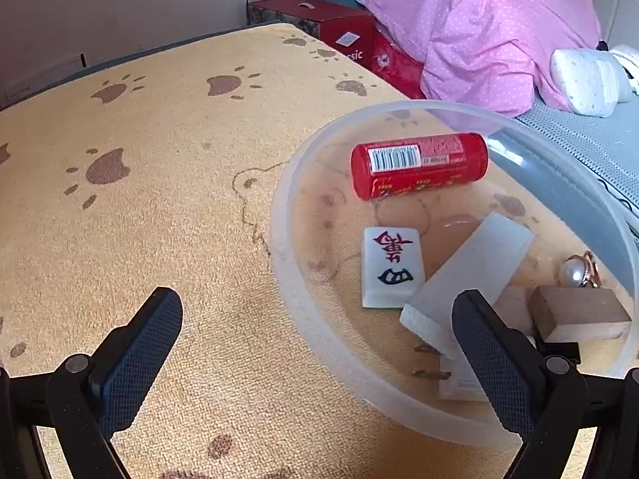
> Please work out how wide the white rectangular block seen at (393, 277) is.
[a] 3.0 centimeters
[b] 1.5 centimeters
a
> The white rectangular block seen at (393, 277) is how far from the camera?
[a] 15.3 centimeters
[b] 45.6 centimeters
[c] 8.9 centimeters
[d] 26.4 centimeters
a
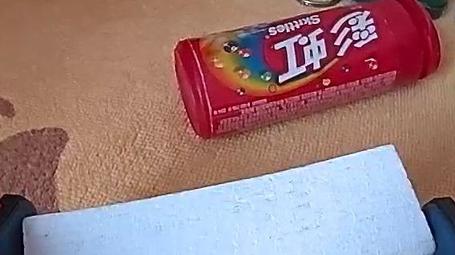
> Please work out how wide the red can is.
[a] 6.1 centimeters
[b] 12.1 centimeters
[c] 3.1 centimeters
c
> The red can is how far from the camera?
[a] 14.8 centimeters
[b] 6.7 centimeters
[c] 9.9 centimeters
a
